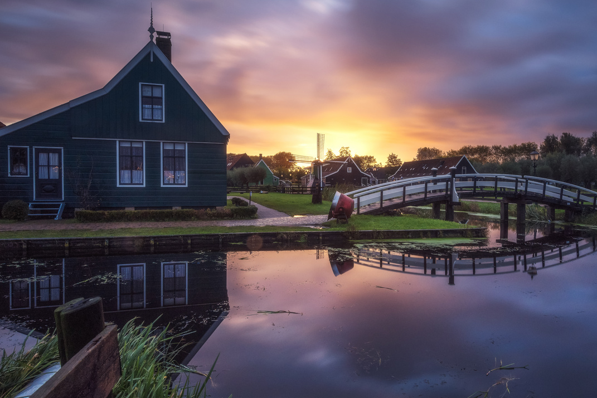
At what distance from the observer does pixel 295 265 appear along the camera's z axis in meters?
10.7

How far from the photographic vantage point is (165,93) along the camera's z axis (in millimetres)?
19022

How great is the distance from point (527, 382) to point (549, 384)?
23cm

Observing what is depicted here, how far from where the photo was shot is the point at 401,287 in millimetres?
8397

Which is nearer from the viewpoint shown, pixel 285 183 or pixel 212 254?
pixel 212 254

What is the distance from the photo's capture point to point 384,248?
1304 cm

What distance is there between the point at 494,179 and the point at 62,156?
749 inches

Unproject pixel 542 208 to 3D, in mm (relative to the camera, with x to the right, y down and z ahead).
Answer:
(17179, 669, 27414)

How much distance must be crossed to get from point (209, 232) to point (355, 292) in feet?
23.2

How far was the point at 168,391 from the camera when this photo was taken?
3836mm

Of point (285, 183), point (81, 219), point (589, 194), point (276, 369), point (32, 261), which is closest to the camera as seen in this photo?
point (276, 369)

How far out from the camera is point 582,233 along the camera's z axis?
1709 cm

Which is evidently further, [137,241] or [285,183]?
[285,183]

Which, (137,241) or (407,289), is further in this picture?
(137,241)

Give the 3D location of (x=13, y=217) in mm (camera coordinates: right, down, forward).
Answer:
(-10547, 671, 17330)

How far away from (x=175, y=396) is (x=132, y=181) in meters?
16.4

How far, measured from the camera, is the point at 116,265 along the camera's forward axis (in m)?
10.8

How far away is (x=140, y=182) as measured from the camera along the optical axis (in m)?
18.9

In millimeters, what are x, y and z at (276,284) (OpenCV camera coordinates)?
(-398, 1763, 8788)

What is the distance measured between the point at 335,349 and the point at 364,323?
1101mm

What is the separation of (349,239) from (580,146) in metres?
76.0

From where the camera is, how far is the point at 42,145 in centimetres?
1842

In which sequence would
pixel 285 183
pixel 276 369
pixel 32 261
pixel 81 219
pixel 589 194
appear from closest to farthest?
pixel 276 369, pixel 32 261, pixel 81 219, pixel 589 194, pixel 285 183
